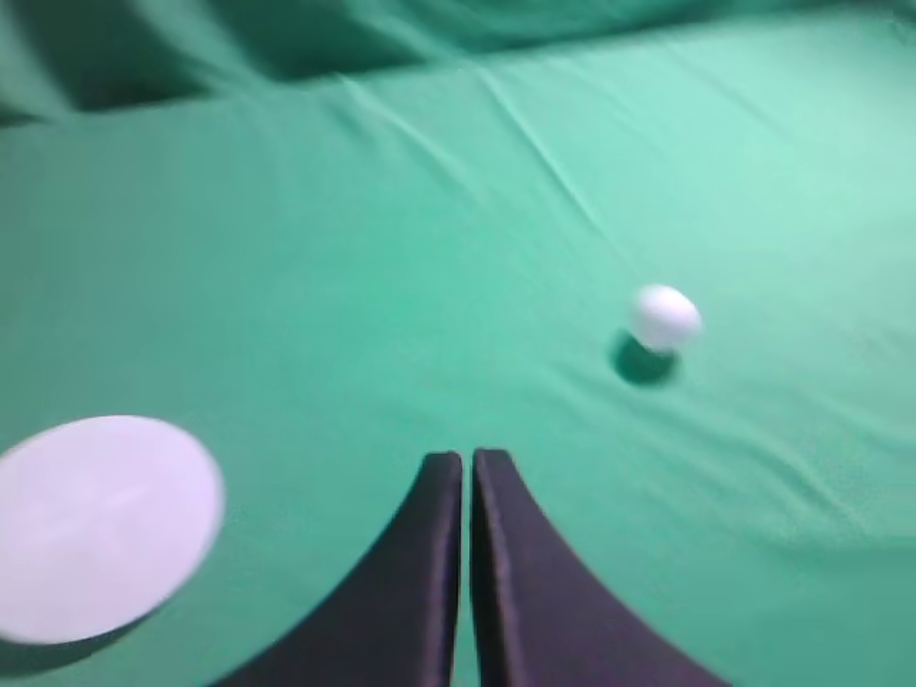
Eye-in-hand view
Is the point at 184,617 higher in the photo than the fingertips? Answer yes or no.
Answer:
No.
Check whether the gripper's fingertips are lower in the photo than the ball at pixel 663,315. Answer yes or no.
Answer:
Yes.
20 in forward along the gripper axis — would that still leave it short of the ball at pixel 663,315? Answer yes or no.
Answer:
No.
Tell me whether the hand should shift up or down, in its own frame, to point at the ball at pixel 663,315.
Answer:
In the end effector's frame, pointing straight at the ball at pixel 663,315 requires the gripper to move down.
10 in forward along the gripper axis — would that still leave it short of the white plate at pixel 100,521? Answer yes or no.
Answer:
No.
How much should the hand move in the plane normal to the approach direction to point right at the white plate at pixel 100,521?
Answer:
It's 7.0 in to the left and 5.7 in down in the gripper's frame.
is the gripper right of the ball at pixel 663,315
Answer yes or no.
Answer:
No.
